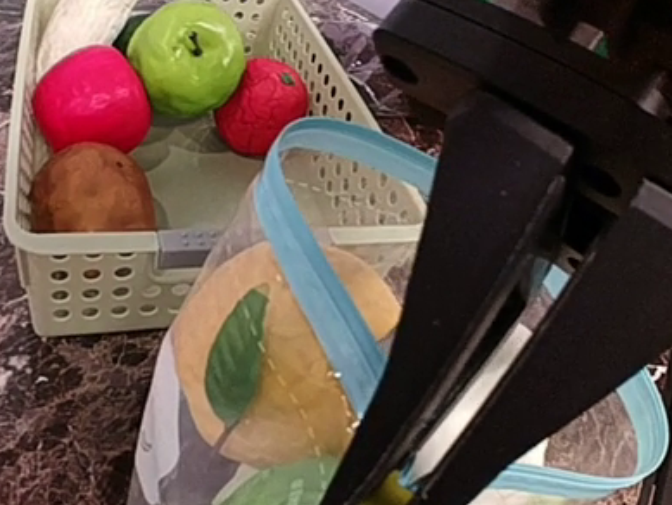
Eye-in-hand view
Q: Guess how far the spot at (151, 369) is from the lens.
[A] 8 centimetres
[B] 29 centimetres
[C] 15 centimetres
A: B
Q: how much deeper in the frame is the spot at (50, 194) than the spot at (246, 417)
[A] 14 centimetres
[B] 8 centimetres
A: A
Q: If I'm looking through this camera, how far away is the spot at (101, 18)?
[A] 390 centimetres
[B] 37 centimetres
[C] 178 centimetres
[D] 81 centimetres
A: B
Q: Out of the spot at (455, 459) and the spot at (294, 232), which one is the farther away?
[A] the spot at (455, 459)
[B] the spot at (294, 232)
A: B
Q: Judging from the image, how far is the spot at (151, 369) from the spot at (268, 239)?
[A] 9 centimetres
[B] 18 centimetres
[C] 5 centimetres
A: B
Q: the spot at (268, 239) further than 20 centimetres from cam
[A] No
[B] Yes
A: A
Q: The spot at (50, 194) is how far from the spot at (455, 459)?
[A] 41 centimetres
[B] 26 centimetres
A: B
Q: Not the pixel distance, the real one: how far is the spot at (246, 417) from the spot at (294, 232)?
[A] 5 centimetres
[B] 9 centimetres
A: A
